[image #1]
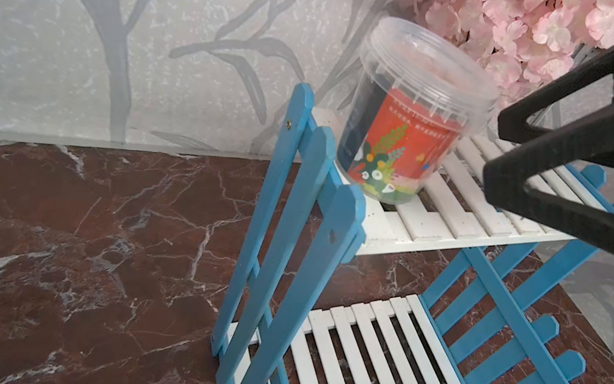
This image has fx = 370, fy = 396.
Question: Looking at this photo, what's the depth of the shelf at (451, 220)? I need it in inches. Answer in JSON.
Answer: {"estimate_in": 8.1}

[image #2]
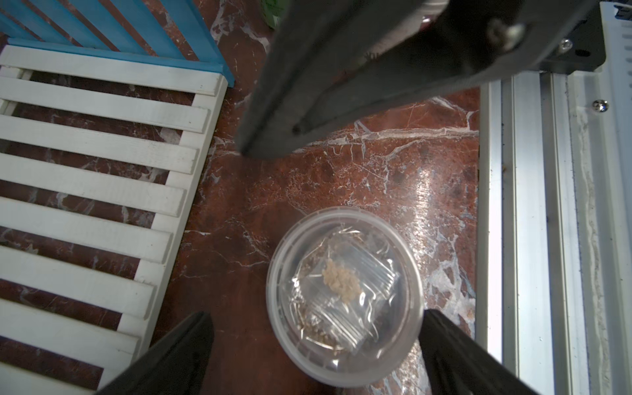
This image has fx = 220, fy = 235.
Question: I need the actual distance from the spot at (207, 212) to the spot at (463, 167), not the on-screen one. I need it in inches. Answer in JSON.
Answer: {"estimate_in": 7.9}

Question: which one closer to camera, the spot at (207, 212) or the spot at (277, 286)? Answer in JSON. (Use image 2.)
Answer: {"estimate": "spot at (277, 286)"}

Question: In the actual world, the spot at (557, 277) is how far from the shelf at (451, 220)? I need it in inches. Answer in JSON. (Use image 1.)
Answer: {"estimate_in": 8.8}

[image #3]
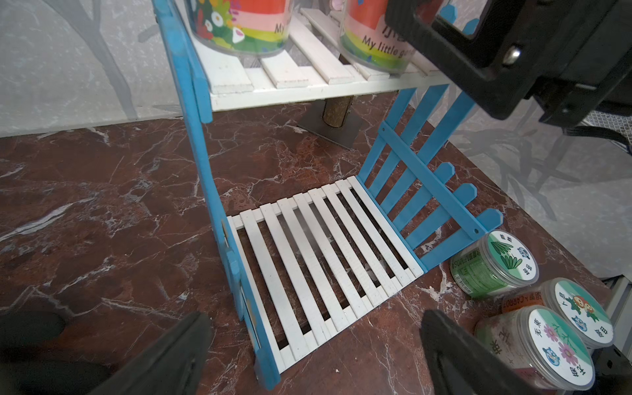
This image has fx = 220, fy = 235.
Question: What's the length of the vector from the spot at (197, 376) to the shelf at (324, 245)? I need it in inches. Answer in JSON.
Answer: {"estimate_in": 10.9}

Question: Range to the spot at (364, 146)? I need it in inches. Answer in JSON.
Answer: {"estimate_in": 22.0}

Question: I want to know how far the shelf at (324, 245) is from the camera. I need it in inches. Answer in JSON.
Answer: {"estimate_in": 14.0}

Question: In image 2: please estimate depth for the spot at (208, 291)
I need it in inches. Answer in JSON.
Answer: {"estimate_in": 6.4}

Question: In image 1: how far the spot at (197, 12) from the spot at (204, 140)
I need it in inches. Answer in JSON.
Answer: {"estimate_in": 7.4}

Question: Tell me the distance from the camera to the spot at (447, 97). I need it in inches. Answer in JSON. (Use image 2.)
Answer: {"estimate_in": 7.2}

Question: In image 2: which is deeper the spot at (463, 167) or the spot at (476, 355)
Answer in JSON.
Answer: {"estimate": "spot at (463, 167)"}

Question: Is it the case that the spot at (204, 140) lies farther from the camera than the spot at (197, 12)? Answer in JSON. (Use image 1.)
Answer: {"estimate": true}

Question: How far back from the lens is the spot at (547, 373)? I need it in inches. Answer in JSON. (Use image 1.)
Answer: {"estimate_in": 13.4}

